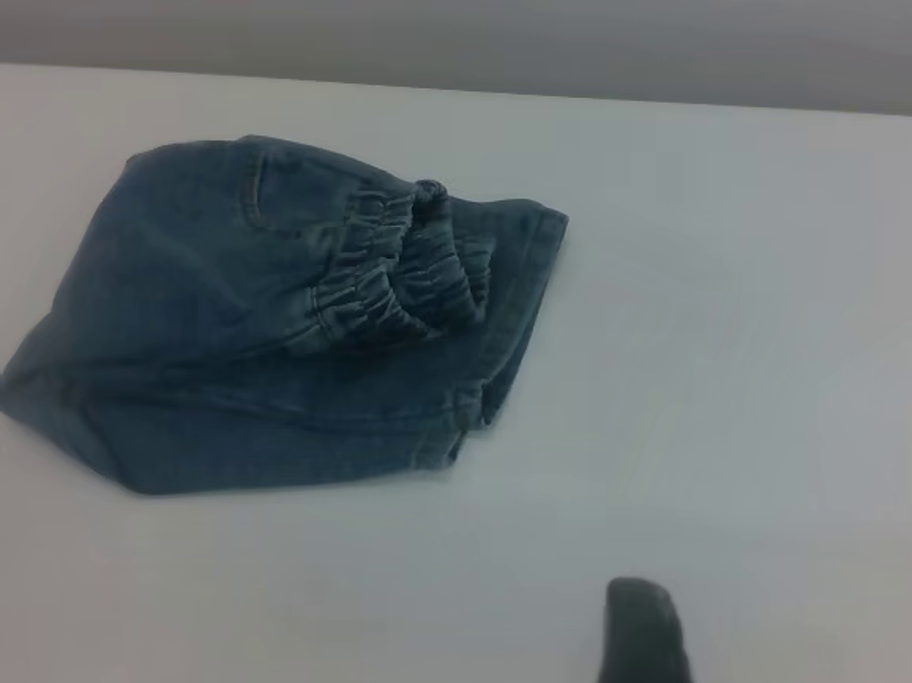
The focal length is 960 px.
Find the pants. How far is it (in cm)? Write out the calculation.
Position in the image: (237, 363)
Edges: (63, 278), (509, 391)
Size in pixels = sqrt((509 - 63)^2 + (391 - 278)^2) = 460 px
Actual size: about 28.2 cm
Distance = focal length * actual size / size in pixels = 960 * 28.2 / 460 = 58.9 cm
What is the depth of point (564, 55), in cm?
80.8
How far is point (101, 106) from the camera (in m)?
0.747
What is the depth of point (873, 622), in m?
0.476
